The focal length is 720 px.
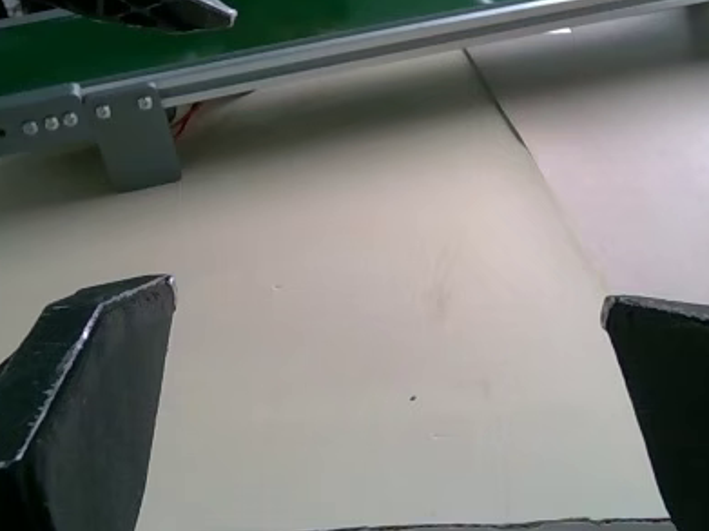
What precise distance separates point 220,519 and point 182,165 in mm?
223

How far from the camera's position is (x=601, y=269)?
13.14 inches

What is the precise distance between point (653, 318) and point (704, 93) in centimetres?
40.2

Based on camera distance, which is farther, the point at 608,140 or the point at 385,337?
the point at 608,140

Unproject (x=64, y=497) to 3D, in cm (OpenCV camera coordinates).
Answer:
(-2.6, 2.1, 6.3)

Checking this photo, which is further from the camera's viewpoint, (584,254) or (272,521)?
(584,254)

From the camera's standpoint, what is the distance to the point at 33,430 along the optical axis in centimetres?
6.0

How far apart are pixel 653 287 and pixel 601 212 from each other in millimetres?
52

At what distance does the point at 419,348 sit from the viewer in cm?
30.3

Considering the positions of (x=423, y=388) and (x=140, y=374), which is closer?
(x=140, y=374)

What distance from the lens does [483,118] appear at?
1.396 ft

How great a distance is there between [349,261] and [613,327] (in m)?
0.245

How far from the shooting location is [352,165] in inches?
15.73

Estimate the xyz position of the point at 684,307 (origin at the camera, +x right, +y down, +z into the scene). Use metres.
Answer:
(0.040, 0.005, 0.088)

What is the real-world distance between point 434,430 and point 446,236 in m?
0.113

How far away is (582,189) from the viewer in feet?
1.231

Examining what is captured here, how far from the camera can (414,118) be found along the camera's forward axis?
430 mm

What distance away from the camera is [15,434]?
2.37 inches

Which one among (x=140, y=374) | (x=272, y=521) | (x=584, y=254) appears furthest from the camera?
(x=584, y=254)

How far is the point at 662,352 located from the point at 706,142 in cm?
35.7

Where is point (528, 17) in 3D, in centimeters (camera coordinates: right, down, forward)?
(9.8, -14.0, 40.5)

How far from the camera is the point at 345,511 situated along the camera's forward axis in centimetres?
25.0

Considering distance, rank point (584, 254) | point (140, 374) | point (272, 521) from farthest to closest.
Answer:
point (584, 254) → point (272, 521) → point (140, 374)
